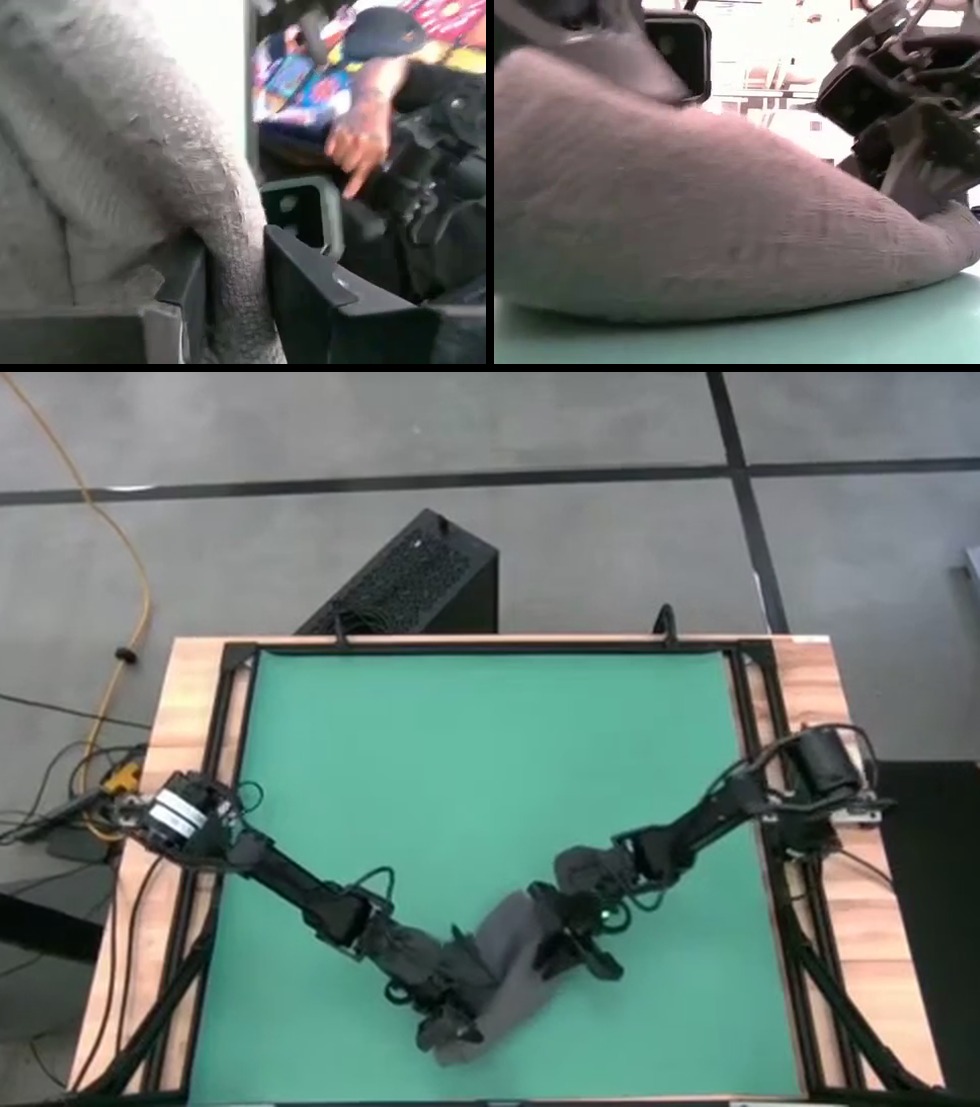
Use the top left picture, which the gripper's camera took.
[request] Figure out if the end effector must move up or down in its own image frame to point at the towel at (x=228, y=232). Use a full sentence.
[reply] In this camera frame, the fingers aim at the towel at (x=228, y=232) once they move up.
